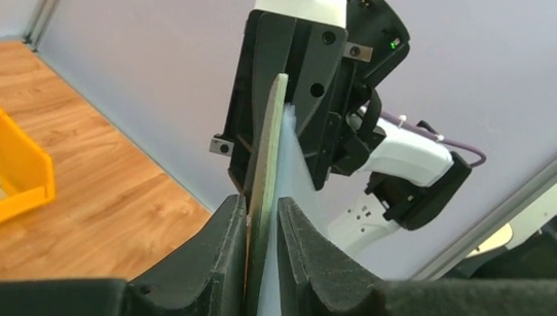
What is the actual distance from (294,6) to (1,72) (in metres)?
0.804

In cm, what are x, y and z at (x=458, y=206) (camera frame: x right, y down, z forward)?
(34.8, 9.3, 87.3)

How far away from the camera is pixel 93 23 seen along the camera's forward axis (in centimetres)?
97.9

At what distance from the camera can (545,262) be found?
243.5 cm

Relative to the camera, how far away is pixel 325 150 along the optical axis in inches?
11.18

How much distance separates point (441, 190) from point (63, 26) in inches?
35.43

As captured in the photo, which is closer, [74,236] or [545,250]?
[74,236]

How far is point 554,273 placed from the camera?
236.5 cm

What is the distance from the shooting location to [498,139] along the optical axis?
818 millimetres

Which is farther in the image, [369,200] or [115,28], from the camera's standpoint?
[115,28]

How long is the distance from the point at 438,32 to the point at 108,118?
2.413 feet

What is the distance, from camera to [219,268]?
0.083 metres

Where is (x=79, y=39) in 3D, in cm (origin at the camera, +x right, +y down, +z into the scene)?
(-46.3, -27.5, 100.1)

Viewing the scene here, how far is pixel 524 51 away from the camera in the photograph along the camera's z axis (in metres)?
0.764

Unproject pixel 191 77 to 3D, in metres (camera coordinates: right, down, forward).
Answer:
(-0.190, -0.175, 0.956)

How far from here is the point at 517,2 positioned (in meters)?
0.745

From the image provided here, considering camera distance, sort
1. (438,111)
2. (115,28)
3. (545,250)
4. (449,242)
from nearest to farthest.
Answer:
(438,111) < (449,242) < (115,28) < (545,250)

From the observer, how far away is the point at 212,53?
0.925 meters

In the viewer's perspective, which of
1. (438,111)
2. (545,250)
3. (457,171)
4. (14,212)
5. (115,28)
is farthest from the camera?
(545,250)

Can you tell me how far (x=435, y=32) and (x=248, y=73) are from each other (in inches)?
24.65

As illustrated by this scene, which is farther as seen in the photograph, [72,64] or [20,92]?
[72,64]

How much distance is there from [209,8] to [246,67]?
688mm

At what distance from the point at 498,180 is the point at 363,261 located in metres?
0.316
